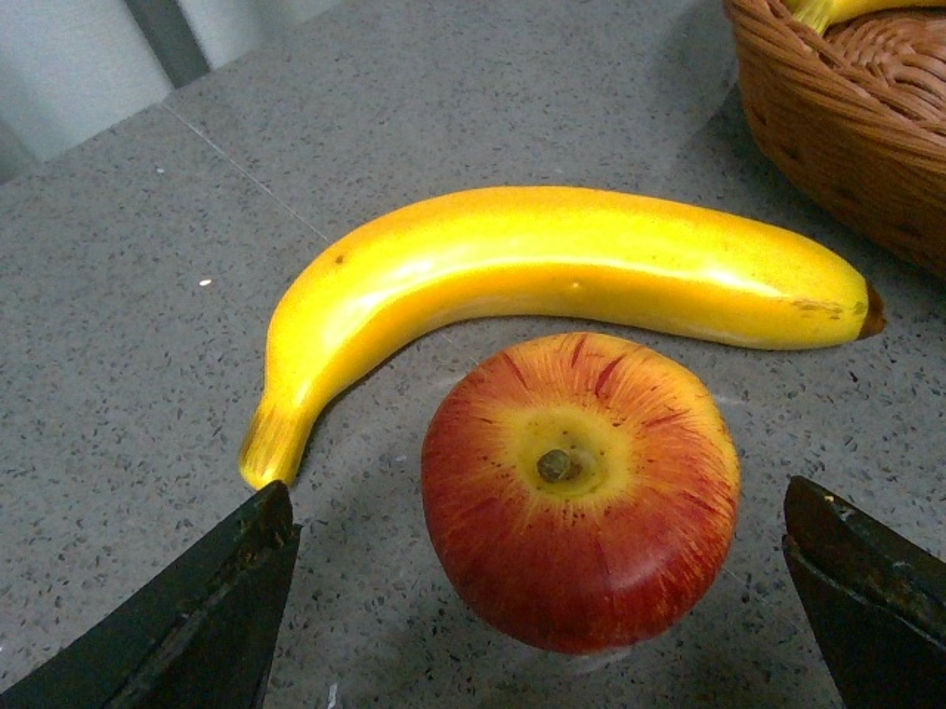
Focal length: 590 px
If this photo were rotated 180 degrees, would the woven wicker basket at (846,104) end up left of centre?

yes

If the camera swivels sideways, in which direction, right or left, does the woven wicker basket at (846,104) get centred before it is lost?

right

